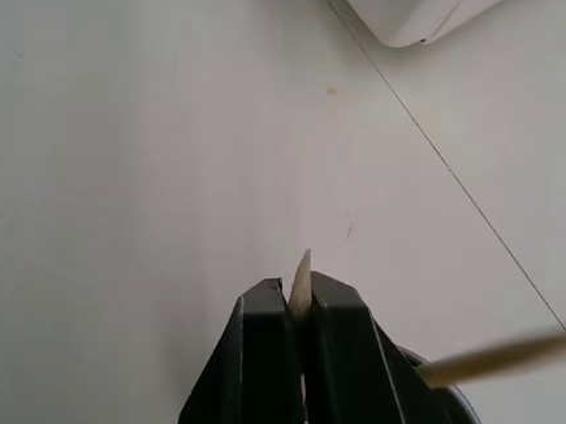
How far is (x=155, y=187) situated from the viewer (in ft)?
0.586

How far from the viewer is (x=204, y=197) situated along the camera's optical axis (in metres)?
0.183

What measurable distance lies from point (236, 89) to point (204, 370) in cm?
15.2

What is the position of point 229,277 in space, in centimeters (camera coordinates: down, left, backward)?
(2.3, 1.8, -17.5)

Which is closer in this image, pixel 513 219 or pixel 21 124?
pixel 21 124

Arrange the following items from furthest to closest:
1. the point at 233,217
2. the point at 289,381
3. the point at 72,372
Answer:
the point at 233,217
the point at 72,372
the point at 289,381

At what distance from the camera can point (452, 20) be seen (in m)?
0.210

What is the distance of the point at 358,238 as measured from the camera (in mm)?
196

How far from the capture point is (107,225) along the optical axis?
16.9cm

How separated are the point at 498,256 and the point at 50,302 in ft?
0.557

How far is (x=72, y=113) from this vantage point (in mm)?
178

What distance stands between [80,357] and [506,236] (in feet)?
0.560

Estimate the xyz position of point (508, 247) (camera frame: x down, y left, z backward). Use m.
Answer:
(0.015, -0.093, -0.214)

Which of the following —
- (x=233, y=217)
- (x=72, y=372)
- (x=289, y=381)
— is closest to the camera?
(x=289, y=381)

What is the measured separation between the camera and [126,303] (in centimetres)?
16.2

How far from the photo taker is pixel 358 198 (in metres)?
0.202

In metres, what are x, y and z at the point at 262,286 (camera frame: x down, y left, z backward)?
(0.012, 0.004, -0.085)

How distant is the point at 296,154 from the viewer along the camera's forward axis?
20.1 centimetres

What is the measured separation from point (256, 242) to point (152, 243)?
3.6 centimetres

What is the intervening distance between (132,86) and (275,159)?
5.9 centimetres

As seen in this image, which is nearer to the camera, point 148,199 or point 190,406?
point 190,406

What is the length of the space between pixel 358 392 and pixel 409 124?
0.173 metres
